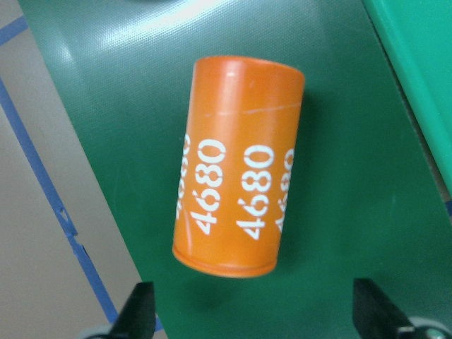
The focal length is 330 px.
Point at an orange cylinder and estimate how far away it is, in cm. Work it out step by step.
Pixel: (245, 99)
Edge pixels: (220, 275), (251, 58)
Size in pixels = √((251 − 220)² + (275 − 58)²) = 219 px
True size ≈ 7.7 cm
Distance from the camera = focal length × true size ÷ size in pixels = 330 × 7.7 ÷ 219 = 11.6 cm
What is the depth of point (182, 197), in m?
0.128
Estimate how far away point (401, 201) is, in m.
0.150
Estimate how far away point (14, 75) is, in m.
0.248
